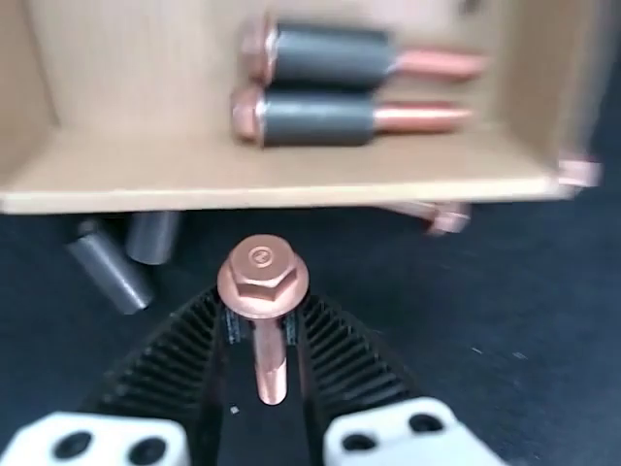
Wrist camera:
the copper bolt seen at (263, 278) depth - 11 cm
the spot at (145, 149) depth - 13 cm
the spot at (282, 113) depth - 13 cm
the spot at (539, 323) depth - 17 cm
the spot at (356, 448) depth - 7 cm
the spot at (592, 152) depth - 14 cm
